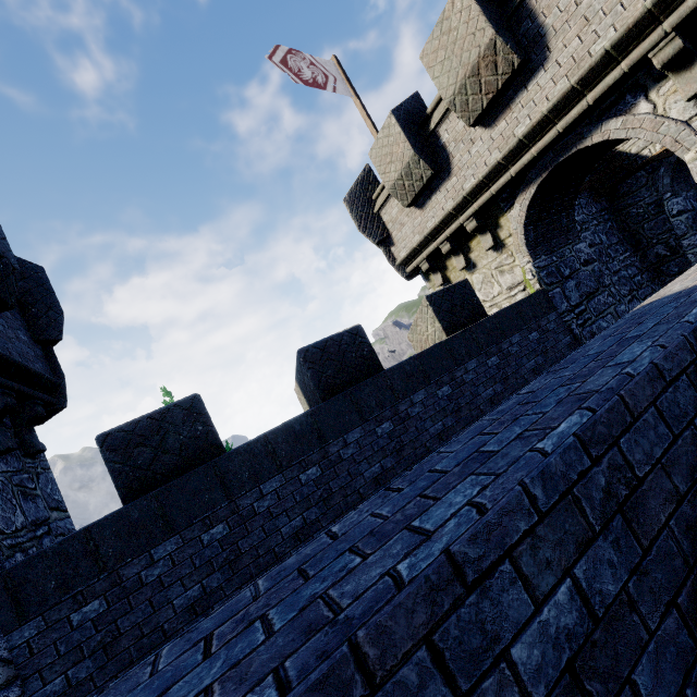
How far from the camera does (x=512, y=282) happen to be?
8391mm

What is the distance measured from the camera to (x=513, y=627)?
136 cm

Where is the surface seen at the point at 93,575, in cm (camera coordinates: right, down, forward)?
(-269, 240, 368)

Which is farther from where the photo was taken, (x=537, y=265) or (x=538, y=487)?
(x=537, y=265)

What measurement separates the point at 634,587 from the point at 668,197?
14.7 meters

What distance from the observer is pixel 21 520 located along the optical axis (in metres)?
4.71

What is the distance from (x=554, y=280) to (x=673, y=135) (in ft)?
10.1

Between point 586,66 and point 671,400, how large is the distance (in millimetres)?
5933

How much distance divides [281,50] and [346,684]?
1296 centimetres

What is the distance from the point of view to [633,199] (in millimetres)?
12250

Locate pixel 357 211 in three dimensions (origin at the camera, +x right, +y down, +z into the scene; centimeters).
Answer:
(29, -427, 1088)

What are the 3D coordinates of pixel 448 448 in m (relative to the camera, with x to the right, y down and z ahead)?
(0.70, 0.70, 2.45)

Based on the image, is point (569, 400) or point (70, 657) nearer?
point (569, 400)

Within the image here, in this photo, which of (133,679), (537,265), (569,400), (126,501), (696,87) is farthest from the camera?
(537,265)

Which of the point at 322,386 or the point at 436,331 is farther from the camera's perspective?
the point at 436,331

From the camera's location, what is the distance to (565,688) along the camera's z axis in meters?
1.36

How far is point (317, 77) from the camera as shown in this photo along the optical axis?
10281mm

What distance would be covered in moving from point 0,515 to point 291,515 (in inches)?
141

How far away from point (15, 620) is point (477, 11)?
10.3m

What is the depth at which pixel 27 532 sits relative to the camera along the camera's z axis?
4.73m

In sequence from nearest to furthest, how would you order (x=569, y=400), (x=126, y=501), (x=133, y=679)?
(x=133, y=679) → (x=569, y=400) → (x=126, y=501)

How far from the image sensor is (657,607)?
164 cm

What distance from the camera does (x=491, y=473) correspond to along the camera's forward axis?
172cm
